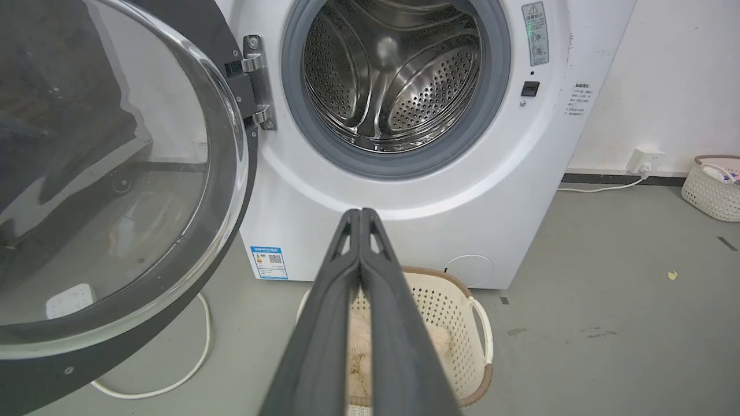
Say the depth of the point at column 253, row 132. 42.0 centimeters
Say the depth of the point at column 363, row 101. 80.2 centimeters
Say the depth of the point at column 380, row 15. 65.7 centimeters
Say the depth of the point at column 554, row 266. 76.4 centimeters
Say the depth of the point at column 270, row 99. 44.4 centimeters
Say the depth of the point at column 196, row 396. 50.8 centimeters
